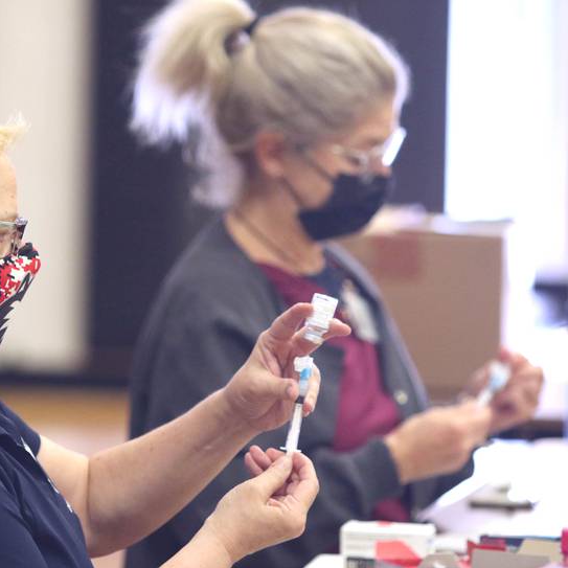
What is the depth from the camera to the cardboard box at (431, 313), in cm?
511.5
